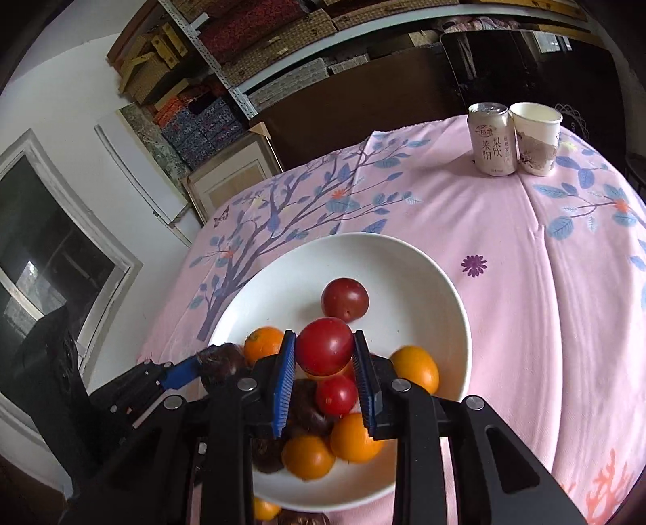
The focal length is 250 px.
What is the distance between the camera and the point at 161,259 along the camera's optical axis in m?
1.19

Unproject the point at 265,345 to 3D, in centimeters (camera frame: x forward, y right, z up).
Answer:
(20.6, -5.2, -6.1)

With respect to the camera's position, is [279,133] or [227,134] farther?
[227,134]

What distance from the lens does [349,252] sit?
0.26 metres

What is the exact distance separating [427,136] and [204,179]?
48.83 inches

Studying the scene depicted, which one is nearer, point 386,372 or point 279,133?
point 386,372

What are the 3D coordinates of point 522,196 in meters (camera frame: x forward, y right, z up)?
(0.213, 0.233, 0.093)

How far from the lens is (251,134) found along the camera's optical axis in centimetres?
100.1

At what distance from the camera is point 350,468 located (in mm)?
137

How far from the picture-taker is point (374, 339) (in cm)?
20.3

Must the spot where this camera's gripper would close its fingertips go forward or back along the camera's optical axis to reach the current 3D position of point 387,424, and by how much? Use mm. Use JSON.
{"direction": "back", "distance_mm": 66}

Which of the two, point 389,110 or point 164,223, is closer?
point 389,110

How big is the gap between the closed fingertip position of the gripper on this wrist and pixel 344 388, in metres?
0.04

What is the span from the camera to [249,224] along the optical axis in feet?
1.54

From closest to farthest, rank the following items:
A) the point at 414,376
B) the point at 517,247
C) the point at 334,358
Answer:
the point at 334,358 → the point at 414,376 → the point at 517,247

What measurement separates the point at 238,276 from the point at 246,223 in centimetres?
14.9

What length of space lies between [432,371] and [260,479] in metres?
0.15

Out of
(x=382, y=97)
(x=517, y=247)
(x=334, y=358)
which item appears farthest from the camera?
(x=382, y=97)

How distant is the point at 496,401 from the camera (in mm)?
128

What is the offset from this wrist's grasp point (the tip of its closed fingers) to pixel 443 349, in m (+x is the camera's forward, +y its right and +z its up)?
(0.026, 0.082, -0.015)

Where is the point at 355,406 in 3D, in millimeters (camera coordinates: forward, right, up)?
(149, 20, -87)

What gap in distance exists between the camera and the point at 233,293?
354 mm

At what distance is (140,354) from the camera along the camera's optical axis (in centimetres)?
37.8

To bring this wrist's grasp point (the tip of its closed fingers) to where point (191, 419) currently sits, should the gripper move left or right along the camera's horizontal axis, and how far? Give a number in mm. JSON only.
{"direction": "left", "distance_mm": 43}

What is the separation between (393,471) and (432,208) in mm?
271

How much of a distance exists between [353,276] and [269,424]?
0.20 metres

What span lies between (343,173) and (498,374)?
388 millimetres
